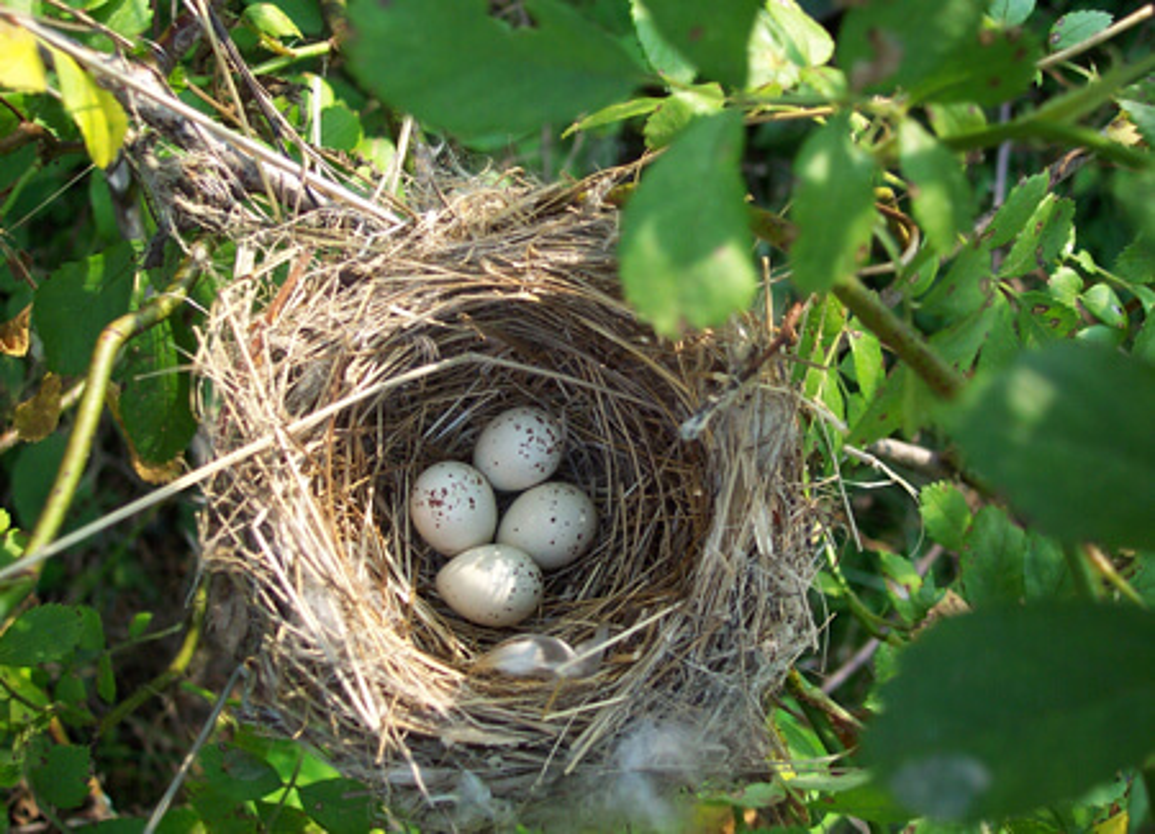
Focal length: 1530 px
Looking at the plant stem at (101,388) and the speckled egg at (491,586), what sits nearer the lens is the plant stem.
The true width of the speckled egg at (491,586) is 15 mm.
